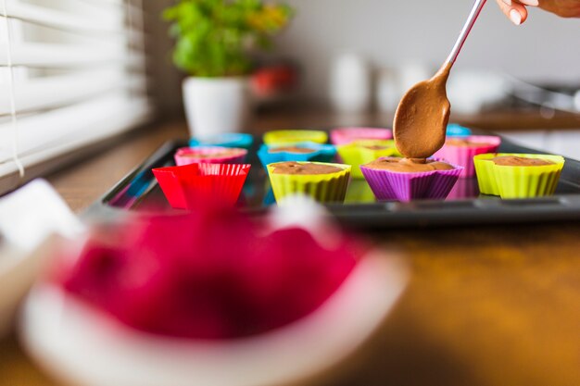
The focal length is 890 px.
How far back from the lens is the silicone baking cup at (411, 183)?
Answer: 26.0in
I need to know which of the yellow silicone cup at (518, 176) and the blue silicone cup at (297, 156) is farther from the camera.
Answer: The blue silicone cup
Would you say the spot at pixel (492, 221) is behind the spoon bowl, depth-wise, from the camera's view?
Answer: Nope
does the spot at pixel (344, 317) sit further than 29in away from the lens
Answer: Nope
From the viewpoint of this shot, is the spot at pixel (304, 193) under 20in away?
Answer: Nope
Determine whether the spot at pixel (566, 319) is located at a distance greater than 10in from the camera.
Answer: Yep
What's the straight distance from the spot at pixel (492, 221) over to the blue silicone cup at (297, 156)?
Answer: 9.7in
